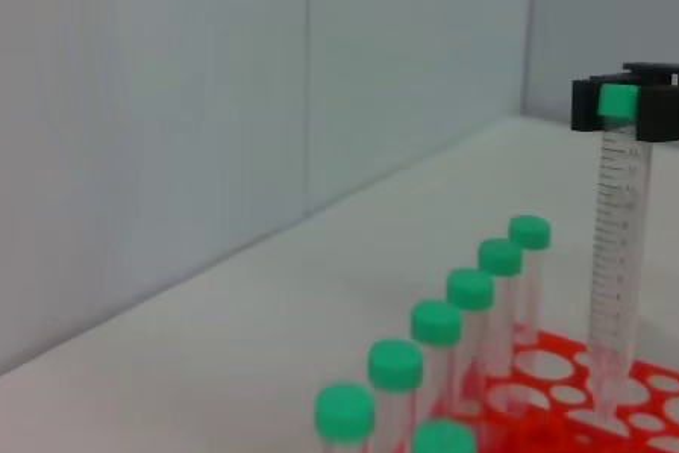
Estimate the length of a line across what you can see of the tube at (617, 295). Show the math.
Real size ~ 15.9 cm
Endpoints: (611, 425), (627, 86)
Size in the image = sqrt((627 - 611)**2 + (425 - 86)**2) = 339 px
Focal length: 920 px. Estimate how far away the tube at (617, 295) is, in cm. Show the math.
Depth = focal length * real size / size in the image = 920 * 15.9 / 339 = 43.2 cm
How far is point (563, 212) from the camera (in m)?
0.784
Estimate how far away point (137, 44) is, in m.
0.579
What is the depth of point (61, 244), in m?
0.565
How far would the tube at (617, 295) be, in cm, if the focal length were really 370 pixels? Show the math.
Depth = focal length * real size / size in the image = 370 * 15.9 / 339 = 17.4 cm
